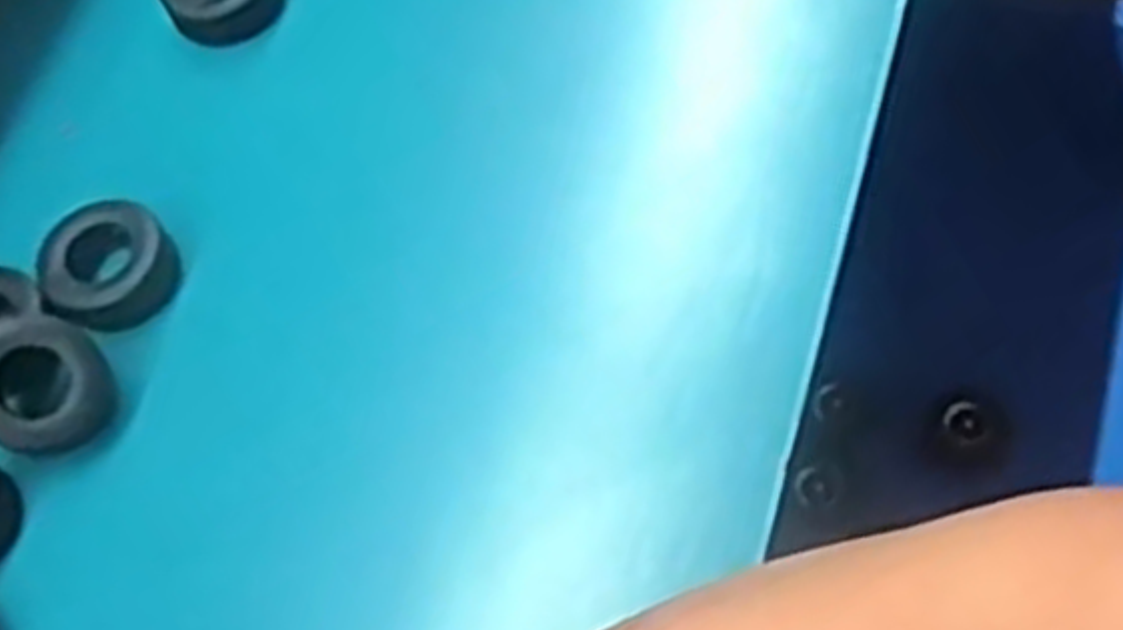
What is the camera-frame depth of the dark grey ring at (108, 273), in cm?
42.7
